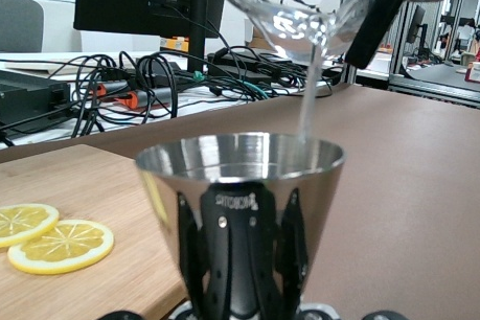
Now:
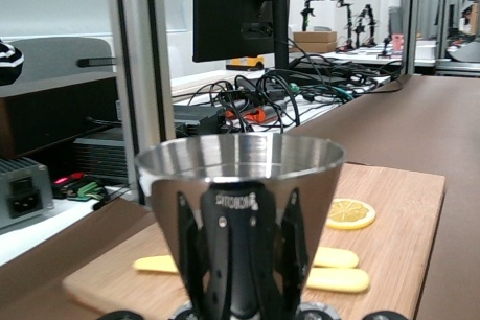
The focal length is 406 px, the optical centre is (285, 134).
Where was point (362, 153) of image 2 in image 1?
hidden
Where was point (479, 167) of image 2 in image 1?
[341, 197]
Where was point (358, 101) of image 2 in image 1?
[271, 102]
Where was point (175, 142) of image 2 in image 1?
moved
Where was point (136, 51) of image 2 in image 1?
out of view
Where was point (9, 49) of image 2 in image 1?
out of view
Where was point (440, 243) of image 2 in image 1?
hidden
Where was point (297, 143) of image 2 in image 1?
moved
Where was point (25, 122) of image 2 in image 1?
out of view
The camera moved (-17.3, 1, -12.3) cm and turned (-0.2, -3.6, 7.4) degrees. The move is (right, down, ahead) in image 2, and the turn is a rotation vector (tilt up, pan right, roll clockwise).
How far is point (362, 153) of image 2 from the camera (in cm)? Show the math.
Same point in image 1: hidden, so can't triangulate
Depth: about 62.8 cm
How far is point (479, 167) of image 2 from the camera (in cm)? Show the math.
Same point in image 1: (341, 197)
Lens distortion: small
Without the rotation = (341, 197) rotated by (0.2, 3.6, -7.4) degrees = (375, 187)
Disparity in x = 375 - 479 = -104 px
Pixels from centre = 375 - 285 = 90 px
Depth = (focal length * move right - pixels from centre * move ahead) / disparity = (406 * (-17.3) - 90 * (-12.3)) / (-104) = (-7023.8 - (-1107)) / (-104) = -5916.8 / (-104) = 56.9 cm
